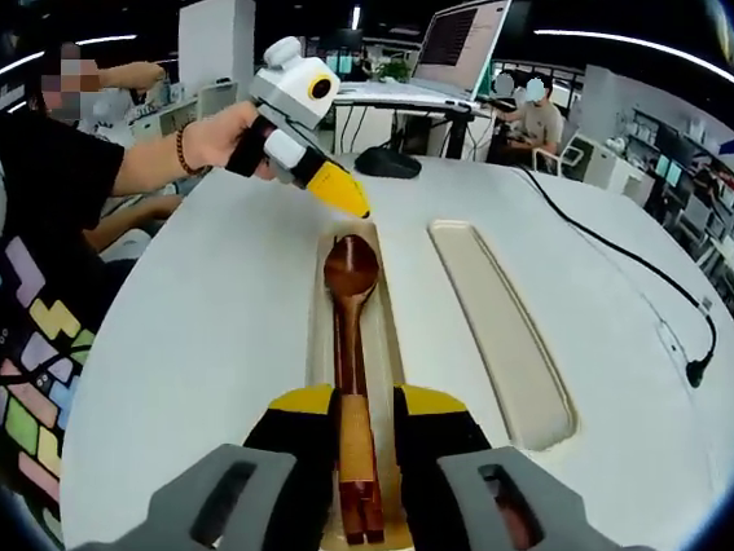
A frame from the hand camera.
camera depth of the point at (x=584, y=154): 207.7 centimetres
depth reading for the point at (x=282, y=331): 17.8 centimetres
nearer item, the point at (x=298, y=340) vs the point at (x=438, y=287): the point at (x=298, y=340)
3D distance between the point at (x=282, y=331) and the point at (x=438, y=287): 12.6 centimetres
nearer of the point at (x=185, y=378) and the point at (x=435, y=110): the point at (x=185, y=378)
the point at (x=473, y=298) depth estimate: 21.2 centimetres
dist the point at (x=473, y=298) to the point at (x=435, y=110): 35.7 centimetres
